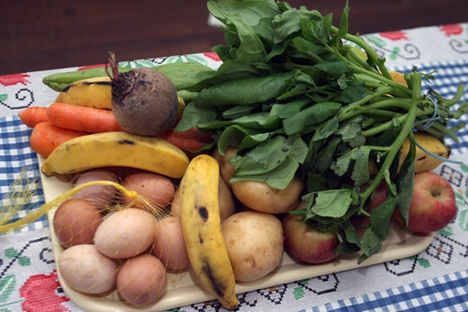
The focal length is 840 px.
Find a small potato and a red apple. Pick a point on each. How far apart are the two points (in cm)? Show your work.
Small potato: at (268, 196), depth ≈ 84.4 cm
Red apple: at (430, 203), depth ≈ 88.6 cm
Gap in the image plane ≈ 17.3 cm
Depth gap = 88.6 - 84.4 = 4.2 cm
Distance = √(gap in the image plane² + depth gap²) = √(17.3² + 4.2²) = 17.8 cm
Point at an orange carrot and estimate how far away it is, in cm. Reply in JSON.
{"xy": [82, 118], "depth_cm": 87.8}
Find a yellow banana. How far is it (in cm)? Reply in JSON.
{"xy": [207, 230], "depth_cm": 80.7}
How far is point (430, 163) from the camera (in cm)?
91.4
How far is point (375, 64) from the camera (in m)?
0.906
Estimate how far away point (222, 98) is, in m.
0.857
